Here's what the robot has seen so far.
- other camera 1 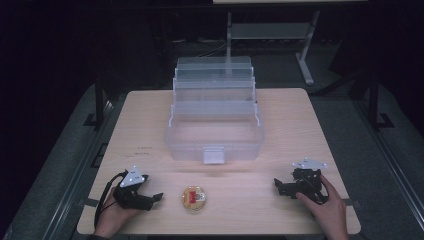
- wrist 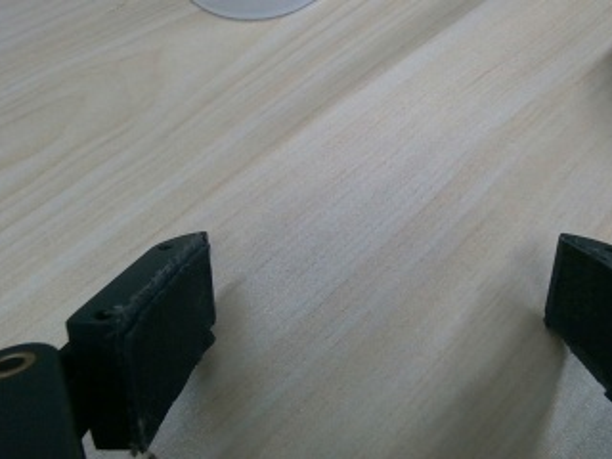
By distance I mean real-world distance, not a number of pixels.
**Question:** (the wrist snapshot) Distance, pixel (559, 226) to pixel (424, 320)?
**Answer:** 0.048 m

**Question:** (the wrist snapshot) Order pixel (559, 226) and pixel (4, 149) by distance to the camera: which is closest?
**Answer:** Pixel (559, 226)

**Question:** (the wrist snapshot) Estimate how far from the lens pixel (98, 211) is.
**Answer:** 0.125 m

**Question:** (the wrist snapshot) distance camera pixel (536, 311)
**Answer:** 0.100 m

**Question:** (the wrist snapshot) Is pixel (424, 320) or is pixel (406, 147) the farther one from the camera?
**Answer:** Pixel (406, 147)

